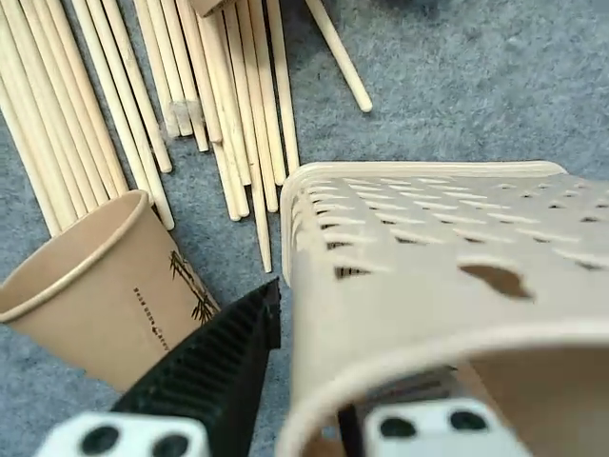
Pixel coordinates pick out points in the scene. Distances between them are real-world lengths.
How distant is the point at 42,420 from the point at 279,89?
23.3cm

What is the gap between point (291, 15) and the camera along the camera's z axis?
7.60 inches

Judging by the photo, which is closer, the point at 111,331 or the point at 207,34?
the point at 111,331

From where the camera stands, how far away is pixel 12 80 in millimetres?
197

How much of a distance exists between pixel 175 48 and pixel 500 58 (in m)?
0.15

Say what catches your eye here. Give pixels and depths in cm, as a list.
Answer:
- chopsticks (87, 106): 20.1 cm
- paper cup (106, 287): 16.5 cm

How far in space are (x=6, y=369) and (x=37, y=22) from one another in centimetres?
18.5

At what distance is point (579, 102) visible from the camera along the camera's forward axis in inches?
8.13

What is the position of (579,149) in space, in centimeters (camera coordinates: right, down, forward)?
(13.6, -3.9, 21.3)

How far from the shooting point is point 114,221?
0.707ft

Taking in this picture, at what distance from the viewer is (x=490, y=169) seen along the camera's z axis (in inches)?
8.43

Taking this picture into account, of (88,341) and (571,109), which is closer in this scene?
(88,341)

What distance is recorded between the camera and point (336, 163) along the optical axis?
0.694 feet

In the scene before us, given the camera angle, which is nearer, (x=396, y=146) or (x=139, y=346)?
(x=139, y=346)

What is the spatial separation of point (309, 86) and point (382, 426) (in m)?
0.16

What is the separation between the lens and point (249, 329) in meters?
0.11

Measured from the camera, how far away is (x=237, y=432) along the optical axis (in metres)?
0.09

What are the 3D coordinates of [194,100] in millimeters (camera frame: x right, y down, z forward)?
(-51, -59, 201)
